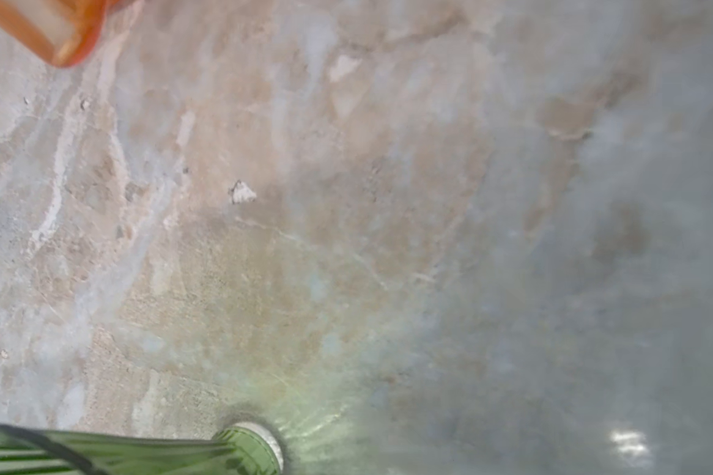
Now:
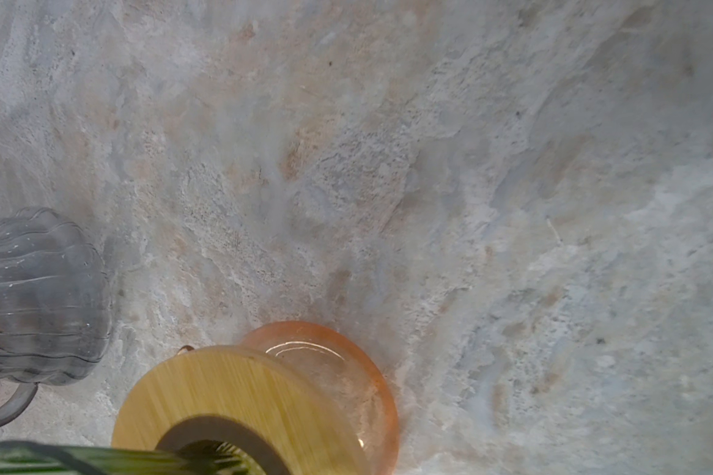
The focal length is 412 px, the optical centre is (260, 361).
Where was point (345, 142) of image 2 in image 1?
out of view
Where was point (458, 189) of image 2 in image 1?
out of view
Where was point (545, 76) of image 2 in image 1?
out of view
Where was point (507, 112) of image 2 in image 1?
out of view
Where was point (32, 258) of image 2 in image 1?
out of view
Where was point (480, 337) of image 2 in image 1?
out of view
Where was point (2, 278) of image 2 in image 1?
out of view
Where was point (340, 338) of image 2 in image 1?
out of view
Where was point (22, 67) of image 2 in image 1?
out of view
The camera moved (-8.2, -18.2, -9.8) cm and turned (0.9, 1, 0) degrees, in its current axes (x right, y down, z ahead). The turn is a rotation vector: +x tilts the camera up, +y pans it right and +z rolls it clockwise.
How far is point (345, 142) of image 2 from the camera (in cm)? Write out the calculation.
Match in image 1: out of view, so can't triangulate
Depth by eye ≈ 19.4 cm
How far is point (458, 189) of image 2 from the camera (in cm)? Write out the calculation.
Match in image 1: out of view, so can't triangulate
Depth by eye ≈ 17.8 cm
